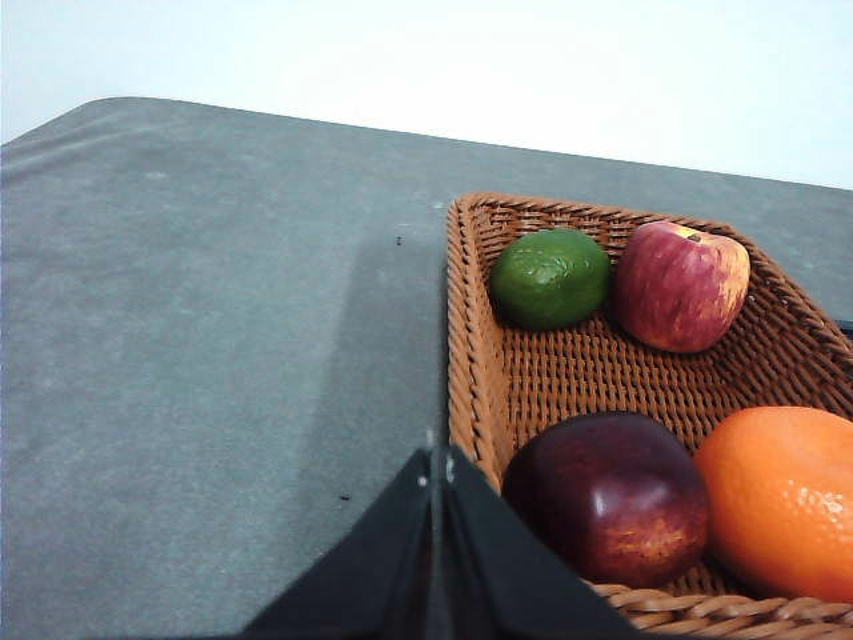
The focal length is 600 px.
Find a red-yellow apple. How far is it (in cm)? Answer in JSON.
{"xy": [680, 283], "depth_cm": 32.5}
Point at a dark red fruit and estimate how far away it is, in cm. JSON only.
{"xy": [609, 498], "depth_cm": 19.0}
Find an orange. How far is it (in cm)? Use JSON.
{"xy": [780, 500], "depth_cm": 20.4}
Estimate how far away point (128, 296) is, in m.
0.36
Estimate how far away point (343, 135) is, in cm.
67.7
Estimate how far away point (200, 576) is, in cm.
22.0
